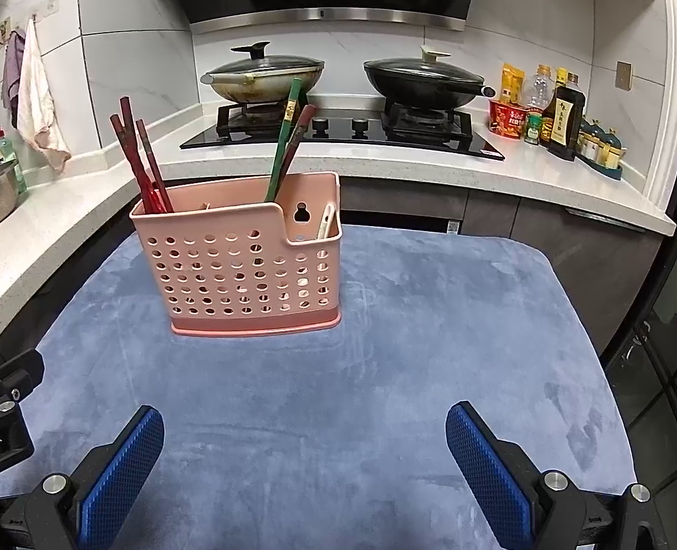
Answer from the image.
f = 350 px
What's the extra depth of point <124, 90> beyond point <391, 546>?
It's 50.4 centimeters farther away.
Need depth of point <155, 254> from the camera.
Maybe 29.1 centimeters.
Which one's further back, point <356, 455> or point <271, 339>?
Point <271, 339> is deeper.
